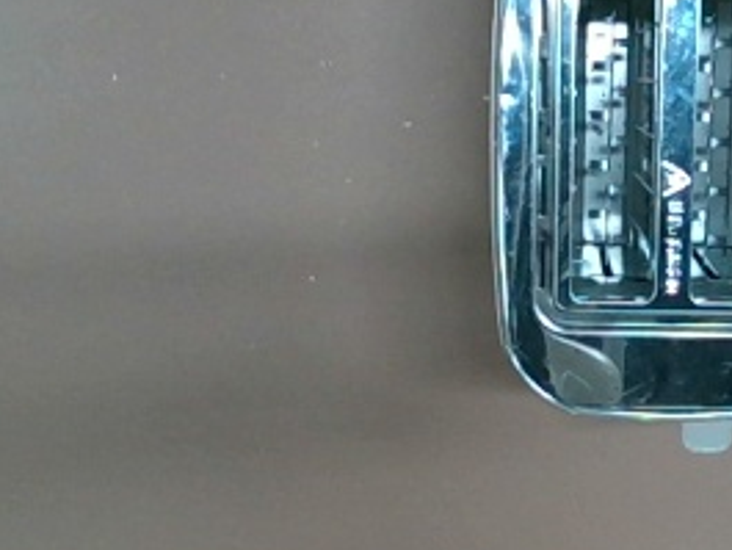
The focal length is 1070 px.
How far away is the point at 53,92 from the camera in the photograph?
2.198 ft

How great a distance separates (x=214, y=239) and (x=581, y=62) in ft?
0.968

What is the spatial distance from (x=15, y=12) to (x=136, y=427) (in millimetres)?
256

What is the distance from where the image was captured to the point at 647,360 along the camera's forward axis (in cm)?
45.4

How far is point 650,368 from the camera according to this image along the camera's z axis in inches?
17.89

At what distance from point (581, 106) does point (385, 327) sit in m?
0.245

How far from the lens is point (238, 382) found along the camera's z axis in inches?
26.94

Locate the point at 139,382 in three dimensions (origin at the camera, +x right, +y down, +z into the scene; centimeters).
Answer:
(-13.5, 6.6, 69.5)

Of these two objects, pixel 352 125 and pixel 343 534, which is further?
pixel 343 534

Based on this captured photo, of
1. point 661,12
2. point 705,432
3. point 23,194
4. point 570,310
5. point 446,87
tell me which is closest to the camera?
point 661,12

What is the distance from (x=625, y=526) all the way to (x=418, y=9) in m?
0.341

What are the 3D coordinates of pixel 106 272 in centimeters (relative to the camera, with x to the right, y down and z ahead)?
(-15.2, -0.2, 68.5)

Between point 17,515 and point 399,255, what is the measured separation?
298mm

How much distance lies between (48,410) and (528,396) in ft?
0.979

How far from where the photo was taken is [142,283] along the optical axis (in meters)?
0.683

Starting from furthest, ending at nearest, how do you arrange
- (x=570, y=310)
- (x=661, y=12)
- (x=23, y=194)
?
(x=23, y=194) > (x=570, y=310) > (x=661, y=12)

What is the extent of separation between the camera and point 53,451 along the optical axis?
714mm

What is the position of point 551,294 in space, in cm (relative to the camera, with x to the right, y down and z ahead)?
(8.0, 0.8, 45.7)

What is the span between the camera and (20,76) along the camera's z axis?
2.204 feet

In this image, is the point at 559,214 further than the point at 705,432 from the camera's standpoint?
No

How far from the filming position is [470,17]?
2.031 feet

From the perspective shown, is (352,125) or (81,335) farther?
(81,335)

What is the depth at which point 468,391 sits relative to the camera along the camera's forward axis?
0.660 metres
